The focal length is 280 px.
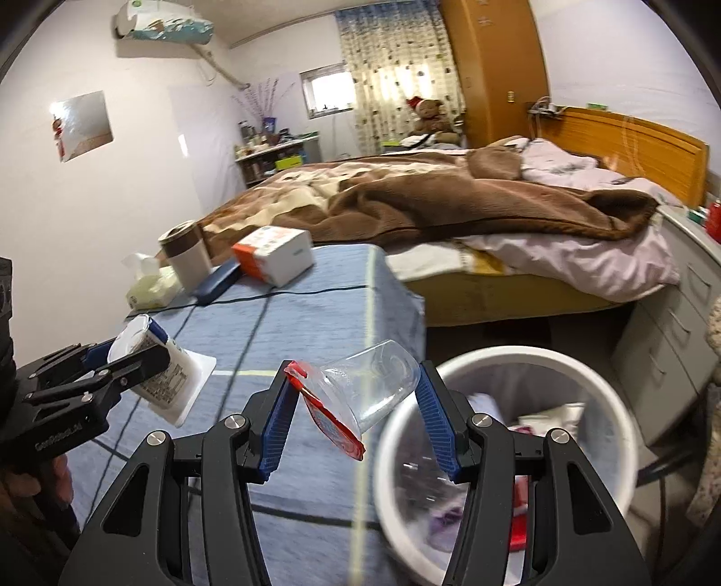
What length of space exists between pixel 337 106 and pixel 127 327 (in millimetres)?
2826

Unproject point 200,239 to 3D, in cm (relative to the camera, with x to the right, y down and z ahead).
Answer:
(-30.8, -12.2, 48.9)

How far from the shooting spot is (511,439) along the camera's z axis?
0.063 metres

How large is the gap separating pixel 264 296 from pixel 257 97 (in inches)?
110.04

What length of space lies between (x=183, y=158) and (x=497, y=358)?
2.229m

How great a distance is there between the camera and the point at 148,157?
49.19 inches

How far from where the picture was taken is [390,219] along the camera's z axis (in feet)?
2.321

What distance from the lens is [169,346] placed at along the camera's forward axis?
0.152m

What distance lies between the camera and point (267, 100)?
7.144 ft

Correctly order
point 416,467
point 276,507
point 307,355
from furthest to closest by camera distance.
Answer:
point 307,355 > point 416,467 > point 276,507

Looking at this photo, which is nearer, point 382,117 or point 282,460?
point 282,460

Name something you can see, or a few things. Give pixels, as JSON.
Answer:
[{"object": "white trash bin", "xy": [586, 383]}]

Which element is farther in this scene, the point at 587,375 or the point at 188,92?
the point at 188,92

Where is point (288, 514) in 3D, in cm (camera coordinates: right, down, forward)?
(-5.2, 17.2, 16.9)

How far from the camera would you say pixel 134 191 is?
3.936 ft

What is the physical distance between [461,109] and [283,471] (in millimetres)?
2743

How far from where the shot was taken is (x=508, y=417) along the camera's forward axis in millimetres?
284

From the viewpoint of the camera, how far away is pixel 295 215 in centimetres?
80.8
